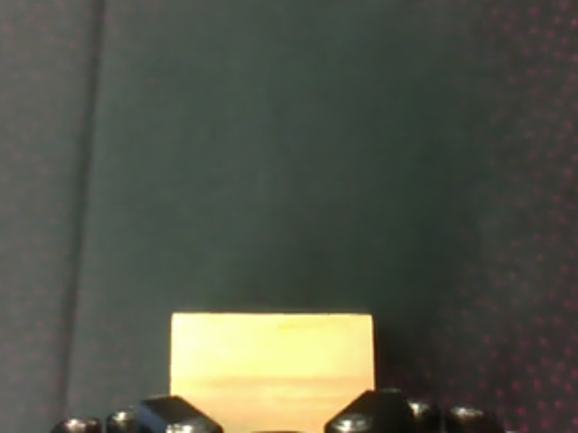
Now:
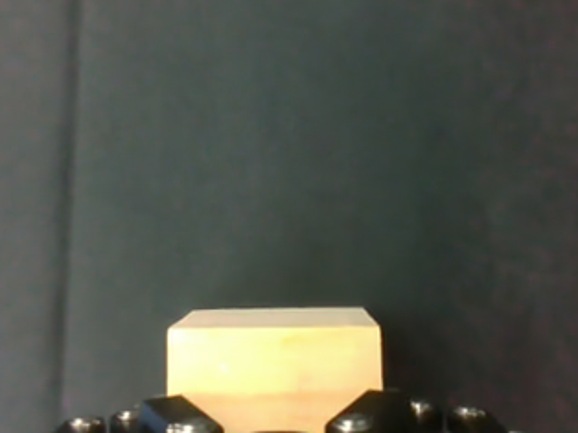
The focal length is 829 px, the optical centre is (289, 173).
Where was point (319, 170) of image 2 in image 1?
[323, 178]
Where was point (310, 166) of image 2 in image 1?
[314, 174]
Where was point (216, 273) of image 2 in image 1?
[222, 273]
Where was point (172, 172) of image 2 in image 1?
[184, 176]
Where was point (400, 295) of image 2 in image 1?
[397, 299]
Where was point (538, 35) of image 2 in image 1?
[530, 59]
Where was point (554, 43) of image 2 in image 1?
[545, 66]
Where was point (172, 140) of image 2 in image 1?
[185, 147]
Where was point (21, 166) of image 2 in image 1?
[41, 167]
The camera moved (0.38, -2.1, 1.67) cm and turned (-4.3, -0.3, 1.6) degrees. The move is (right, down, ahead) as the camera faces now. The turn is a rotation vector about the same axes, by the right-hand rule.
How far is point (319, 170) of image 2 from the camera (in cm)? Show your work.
Match in image 1: (323, 178)
Lens distortion: small
Without the rotation = (323, 178) rotated by (4.3, 0.3, -1.6) degrees = (327, 115)
Parallax in y = 115 - 170 = -55 px
Pixels from centre = 115 - 173 = -58 px
Depth = (focal length * move down - pixels from centre * move ahead) / parallax = (829 * (-2.1) - (-58) * 1.67) / (-55) = (-1740.9 - (-96.86)) / (-55) = -1644.04 / (-55) = 29.9 cm
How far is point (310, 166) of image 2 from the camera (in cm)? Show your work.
Match in image 1: (314, 174)
Lens distortion: small
Without the rotation = (314, 174) rotated by (4.3, 0.3, -1.6) degrees = (318, 111)
Parallax in y = 111 - 166 = -55 px
Pixels from centre = 111 - 173 = -62 px
Depth = (focal length * move down - pixels from centre * move ahead) / parallax = (829 * (-2.1) - (-62) * 1.67) / (-55) = (-1740.9 - (-103.54)) / (-55) = -1637.36 / (-55) = 29.8 cm
